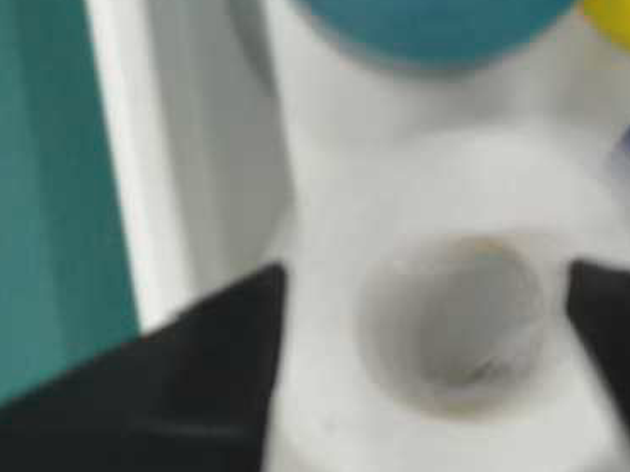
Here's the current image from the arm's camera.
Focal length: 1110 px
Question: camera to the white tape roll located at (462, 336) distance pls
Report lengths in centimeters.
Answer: 23.8 centimeters.

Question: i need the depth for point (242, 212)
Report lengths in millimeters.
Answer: 234 millimeters.

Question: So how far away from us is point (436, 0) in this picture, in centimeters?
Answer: 21.9 centimeters.

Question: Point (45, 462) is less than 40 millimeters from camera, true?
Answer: No.

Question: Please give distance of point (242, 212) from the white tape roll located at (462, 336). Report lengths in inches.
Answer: 2.1 inches.

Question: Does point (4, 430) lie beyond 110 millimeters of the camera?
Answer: No.

